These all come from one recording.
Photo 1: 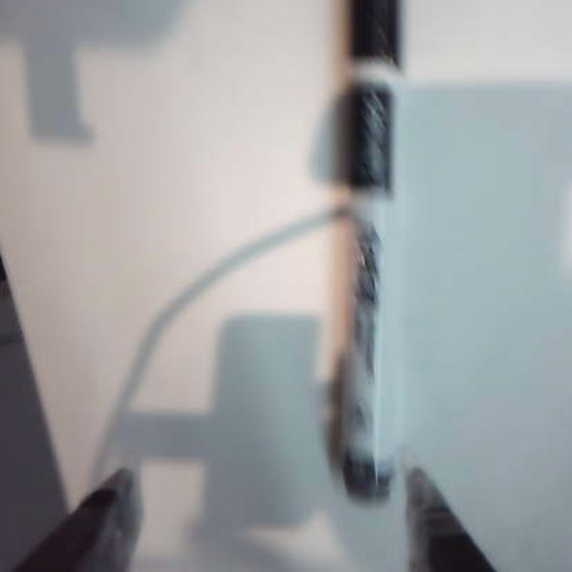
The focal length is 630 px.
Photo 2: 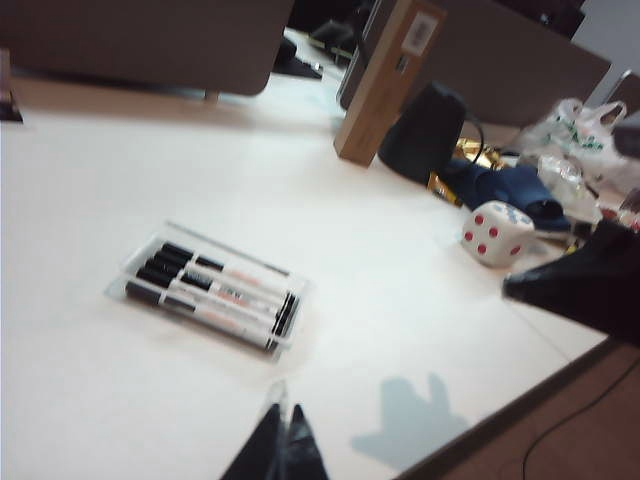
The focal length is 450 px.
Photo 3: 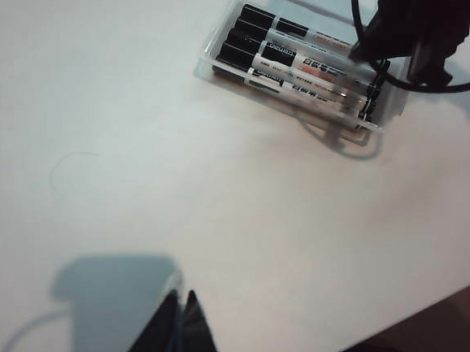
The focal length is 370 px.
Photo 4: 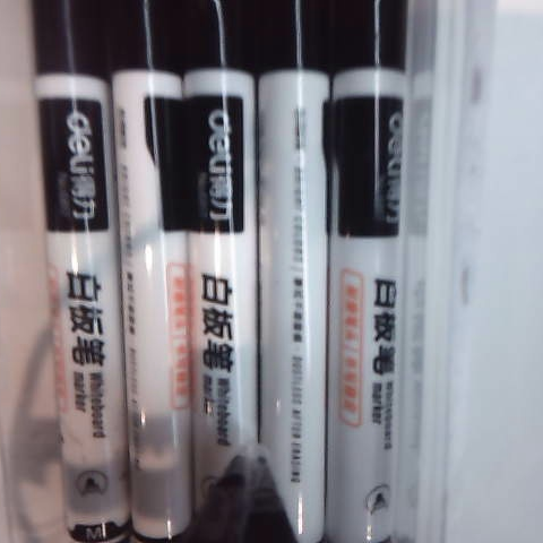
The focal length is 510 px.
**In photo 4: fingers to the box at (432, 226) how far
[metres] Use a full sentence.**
The gap from the gripper tips to the box at (432, 226) is around 0.060 metres.

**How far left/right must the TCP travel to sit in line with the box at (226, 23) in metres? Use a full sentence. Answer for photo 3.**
Measured left/right from the fingertips, the box at (226, 23) sits 0.015 metres right.

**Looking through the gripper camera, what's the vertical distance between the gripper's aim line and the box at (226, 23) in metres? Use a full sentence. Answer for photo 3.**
According to the wrist camera, the box at (226, 23) sits relative to the claw's center line at 0.023 metres up.

